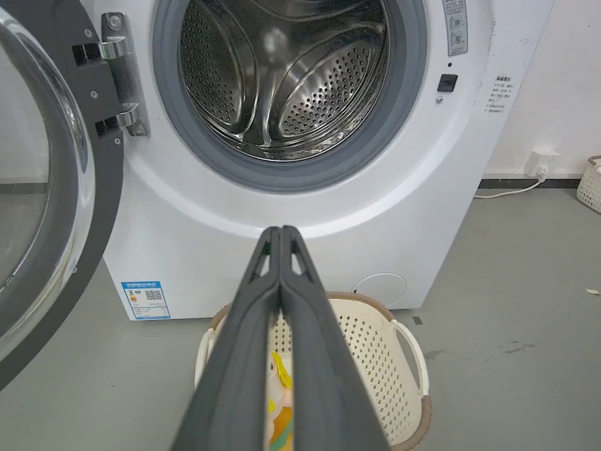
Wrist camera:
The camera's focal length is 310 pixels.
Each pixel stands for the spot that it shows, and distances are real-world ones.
**Question:** The spot at x=230, y=270 from the spot at x=339, y=81, distance?
**Answer:** About 50.0 centimetres apart.

**Question:** The spot at x=230, y=270 or the spot at x=452, y=343: which one is farther away from the camera?
**Answer:** It's the spot at x=452, y=343.

**Question:** How far is the spot at x=128, y=187 from where the picture was taken?
**Answer:** Estimated at 42.2 centimetres.

**Question:** Looking at this photo, what's the depth of the spot at x=267, y=114?
**Answer:** Its depth is about 75.9 centimetres.

**Question:** Say whether the spot at x=345, y=227 sits closer to the lens than the spot at x=371, y=278 does. (Y/N)
**Answer:** Y.

**Question:** What depth does the camera see the spot at x=339, y=81 at?
**Answer:** Maybe 70.8 centimetres.

**Question:** what is distance between the spot at x=267, y=114 and the spot at x=371, y=278
**Answer:** Straight line: 46.9 centimetres.

